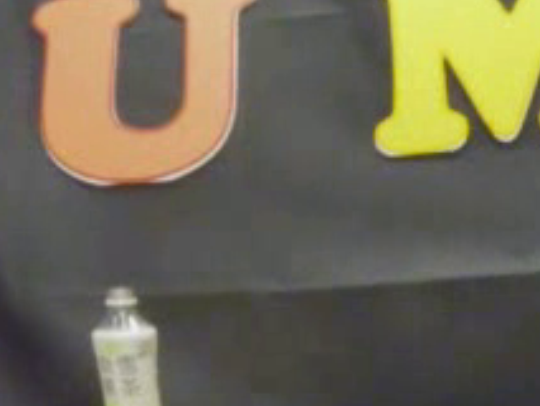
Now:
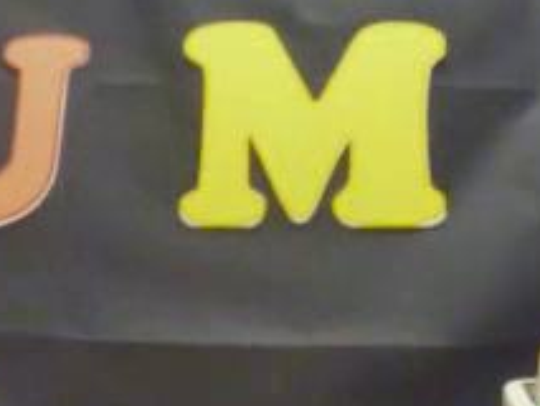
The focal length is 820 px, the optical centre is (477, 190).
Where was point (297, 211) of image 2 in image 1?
[503, 129]
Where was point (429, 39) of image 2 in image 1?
out of view
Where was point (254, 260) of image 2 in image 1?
[461, 186]
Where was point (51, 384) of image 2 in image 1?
[247, 344]
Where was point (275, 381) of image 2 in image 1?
[502, 316]
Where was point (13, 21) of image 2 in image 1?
out of view
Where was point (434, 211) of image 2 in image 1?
out of view
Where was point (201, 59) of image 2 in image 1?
out of view
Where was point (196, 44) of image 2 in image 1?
out of view
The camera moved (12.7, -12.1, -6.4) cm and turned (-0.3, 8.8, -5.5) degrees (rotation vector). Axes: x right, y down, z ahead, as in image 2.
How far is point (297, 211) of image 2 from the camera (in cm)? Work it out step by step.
In image 1: (503, 129)
Lens distortion: too large to triangulate
Depth ≈ 101.7 cm
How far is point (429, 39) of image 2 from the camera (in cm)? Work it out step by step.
In image 1: out of view, so can't triangulate
Depth ≈ 106.4 cm
